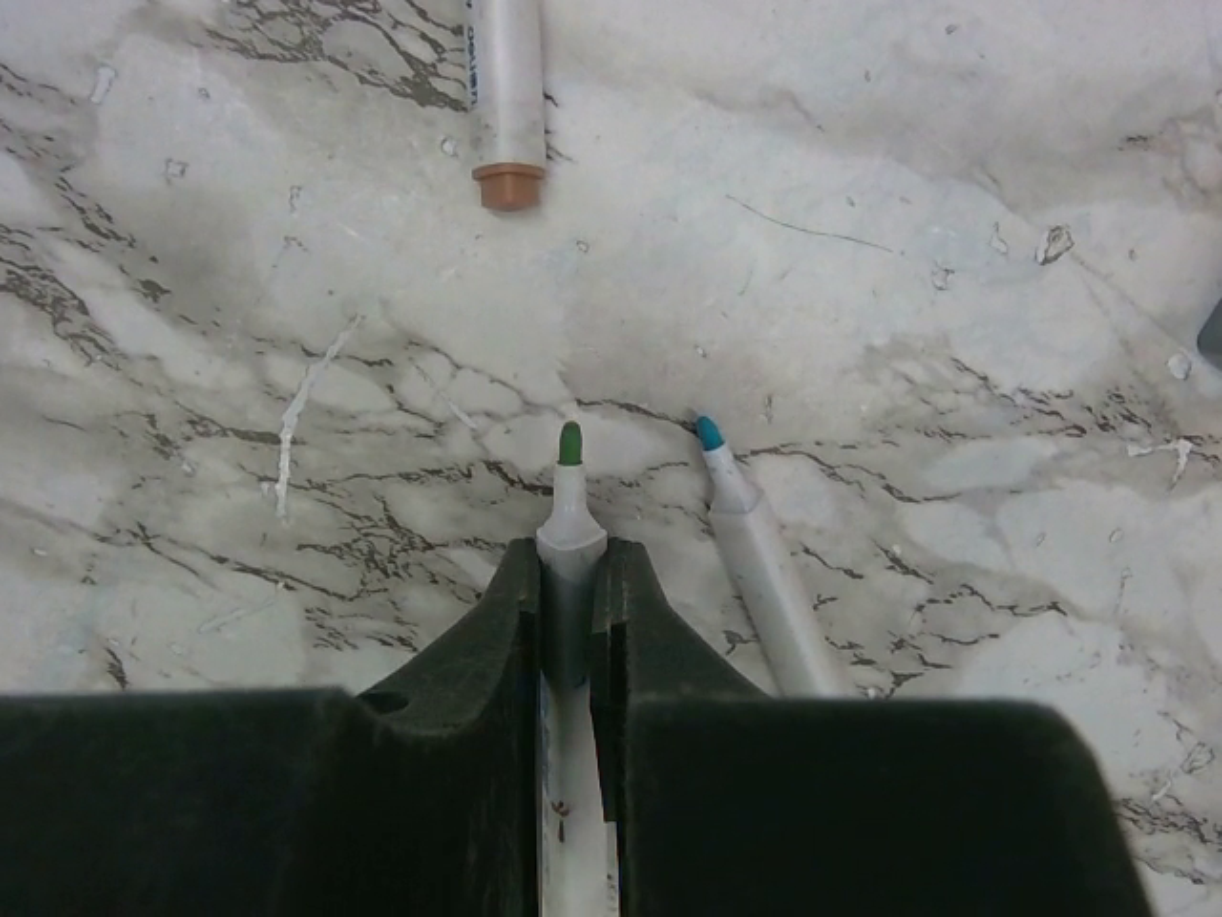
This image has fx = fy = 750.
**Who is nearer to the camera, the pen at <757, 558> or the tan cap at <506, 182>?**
Looks like the tan cap.

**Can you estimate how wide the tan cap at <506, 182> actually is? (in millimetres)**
Maybe 10 mm.

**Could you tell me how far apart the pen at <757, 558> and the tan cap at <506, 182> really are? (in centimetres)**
Best guess: 8.8 cm.

